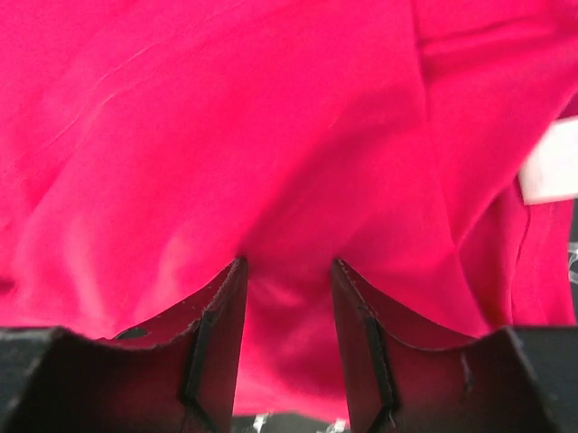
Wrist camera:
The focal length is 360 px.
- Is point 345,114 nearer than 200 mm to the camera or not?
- yes
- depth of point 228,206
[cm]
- 13.8 cm
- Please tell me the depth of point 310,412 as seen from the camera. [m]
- 0.167 m
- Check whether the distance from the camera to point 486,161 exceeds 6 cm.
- yes
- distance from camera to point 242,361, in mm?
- 155 mm
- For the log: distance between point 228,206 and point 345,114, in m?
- 0.056 m
